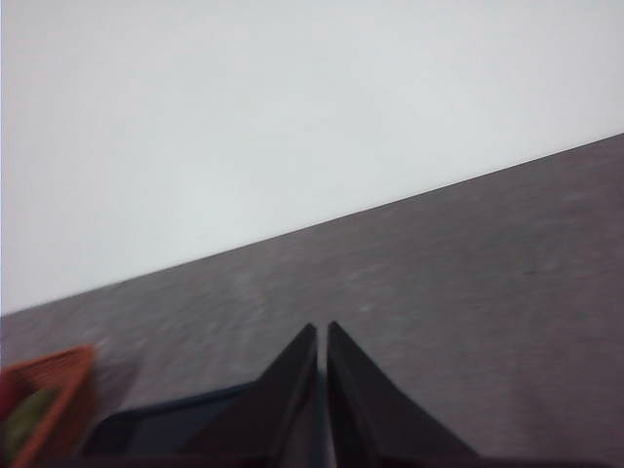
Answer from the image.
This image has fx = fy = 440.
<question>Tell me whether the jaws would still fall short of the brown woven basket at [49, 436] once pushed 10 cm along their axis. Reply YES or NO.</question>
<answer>YES</answer>
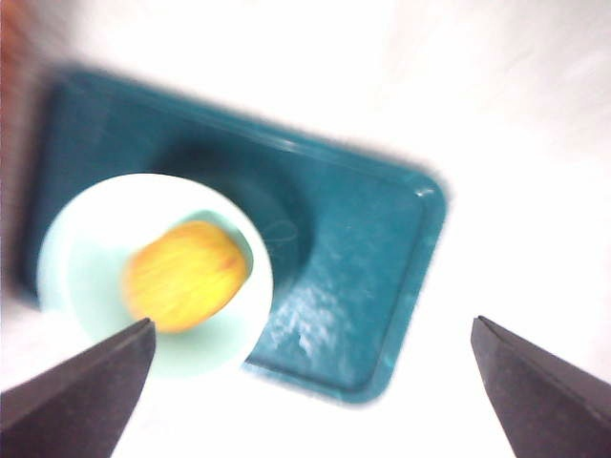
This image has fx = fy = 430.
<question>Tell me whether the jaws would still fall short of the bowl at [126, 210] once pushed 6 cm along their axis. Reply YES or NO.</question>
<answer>YES</answer>
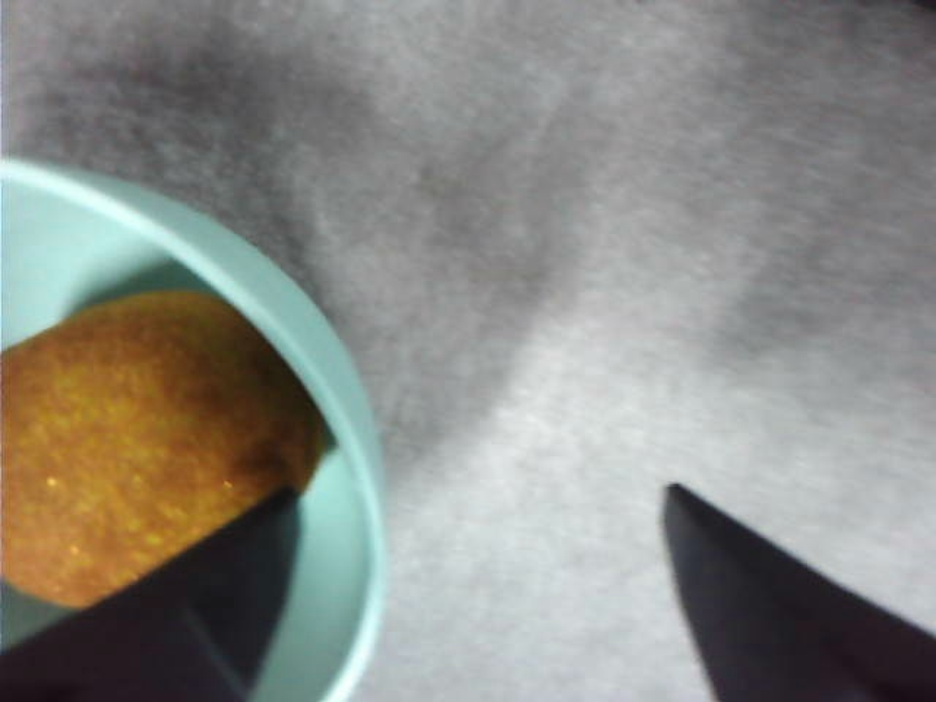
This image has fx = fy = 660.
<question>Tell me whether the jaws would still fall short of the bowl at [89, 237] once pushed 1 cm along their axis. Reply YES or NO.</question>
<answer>YES</answer>
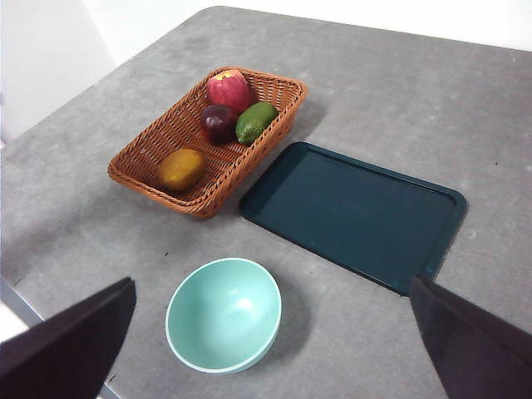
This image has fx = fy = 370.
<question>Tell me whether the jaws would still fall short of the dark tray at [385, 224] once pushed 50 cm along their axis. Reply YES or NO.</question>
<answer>NO</answer>
